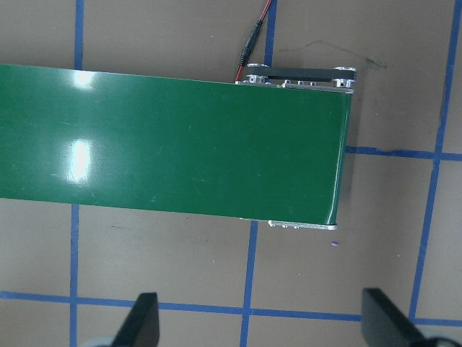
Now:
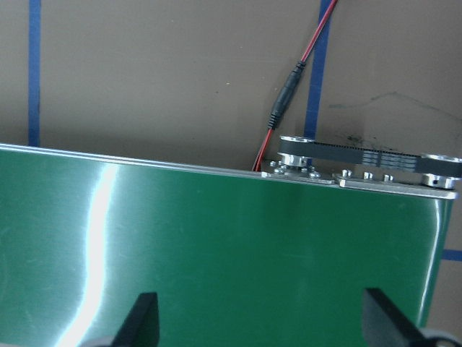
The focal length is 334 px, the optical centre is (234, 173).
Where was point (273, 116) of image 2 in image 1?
[242, 56]
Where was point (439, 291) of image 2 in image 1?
[359, 176]
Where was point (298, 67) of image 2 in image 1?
[258, 24]
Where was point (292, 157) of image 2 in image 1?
[255, 76]
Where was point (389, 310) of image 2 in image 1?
on the gripper
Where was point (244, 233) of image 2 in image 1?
[226, 121]
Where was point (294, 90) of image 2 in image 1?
[256, 40]
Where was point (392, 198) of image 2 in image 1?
[315, 94]
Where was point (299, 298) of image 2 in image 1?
[262, 163]
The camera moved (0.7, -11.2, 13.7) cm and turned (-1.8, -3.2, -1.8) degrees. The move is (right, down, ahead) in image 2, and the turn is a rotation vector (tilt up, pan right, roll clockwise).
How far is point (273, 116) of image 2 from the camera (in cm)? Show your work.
Match in image 1: (242, 56)
Lens distortion: small
With the camera's turn undone = (242, 56) rotated by (1.8, 3.2, 1.8) degrees = (265, 44)
Disparity in y = 44 - 116 = -72 px
Pixels from centre = 44 - 173 = -129 px
Depth = (focal length · move down - pixels from centre · move ahead) / disparity = (334 · (-11.2) - (-129) · 13.7) / (-72) = (-3740.8 - (-1767.3)) / (-72) = -1973.5 / (-72) = 27.4 cm
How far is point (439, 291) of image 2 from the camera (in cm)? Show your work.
Match in image 1: (359, 176)
Lens distortion: small
With the camera's turn undone = (359, 176) rotated by (1.8, 3.2, 1.8) degrees = (381, 170)
Disparity in y = 170 - 291 = -121 px
Pixels from centre = 170 - 173 = -3 px
Depth = (focal length · move down - pixels from centre · move ahead) / disparity = (334 · (-11.2) - (-3) · 13.7) / (-121) = (-3740.8 - (-41.1)) / (-121) = -3699.7 / (-121) = 30.6 cm
